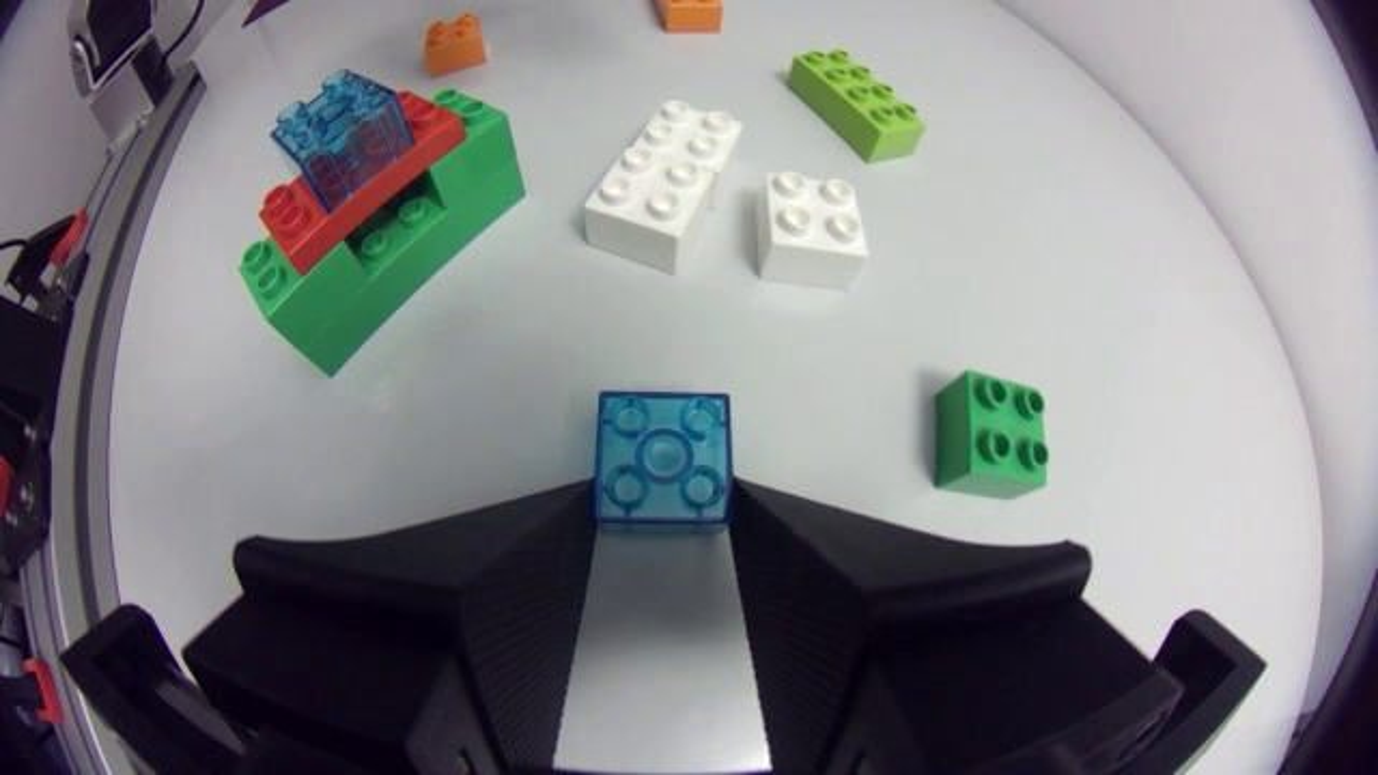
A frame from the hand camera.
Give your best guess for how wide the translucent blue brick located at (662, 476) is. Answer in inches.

1.2

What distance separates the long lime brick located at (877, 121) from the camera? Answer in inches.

6.8

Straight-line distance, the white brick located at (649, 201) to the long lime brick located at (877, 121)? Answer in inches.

4.4

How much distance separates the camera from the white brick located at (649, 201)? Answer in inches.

5.4

